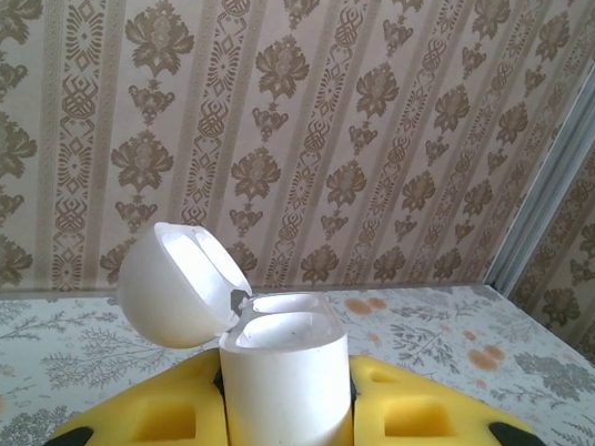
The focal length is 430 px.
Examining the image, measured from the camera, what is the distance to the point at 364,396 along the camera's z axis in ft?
0.25

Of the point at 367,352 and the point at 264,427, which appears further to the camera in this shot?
the point at 367,352

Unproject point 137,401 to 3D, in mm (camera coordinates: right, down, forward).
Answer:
(-27, 30, 72)

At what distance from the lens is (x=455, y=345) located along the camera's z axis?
0.61m

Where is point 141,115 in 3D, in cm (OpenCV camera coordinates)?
(-17.0, -11.7, 46.3)

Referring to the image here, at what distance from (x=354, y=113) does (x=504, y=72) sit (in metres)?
0.26

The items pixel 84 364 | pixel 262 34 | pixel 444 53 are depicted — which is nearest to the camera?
pixel 84 364

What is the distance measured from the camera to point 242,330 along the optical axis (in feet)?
0.26

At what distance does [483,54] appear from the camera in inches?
24.41

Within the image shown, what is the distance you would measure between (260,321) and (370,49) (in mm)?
526

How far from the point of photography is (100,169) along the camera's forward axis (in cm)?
47.1

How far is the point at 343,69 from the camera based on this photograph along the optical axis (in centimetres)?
53.9

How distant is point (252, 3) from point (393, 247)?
1.452 ft

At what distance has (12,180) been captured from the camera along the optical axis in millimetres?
438

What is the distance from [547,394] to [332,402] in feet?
2.06

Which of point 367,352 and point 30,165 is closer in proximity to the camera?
point 30,165

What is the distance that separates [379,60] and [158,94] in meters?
0.28

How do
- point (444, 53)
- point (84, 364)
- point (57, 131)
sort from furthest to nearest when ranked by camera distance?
1. point (444, 53)
2. point (57, 131)
3. point (84, 364)

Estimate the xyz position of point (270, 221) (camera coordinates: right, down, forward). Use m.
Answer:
(-0.038, -0.002, 0.600)

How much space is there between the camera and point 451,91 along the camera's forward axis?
0.63m

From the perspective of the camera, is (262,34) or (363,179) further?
(363,179)

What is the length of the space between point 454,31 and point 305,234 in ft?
1.12

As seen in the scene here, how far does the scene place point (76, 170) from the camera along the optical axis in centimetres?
46.0
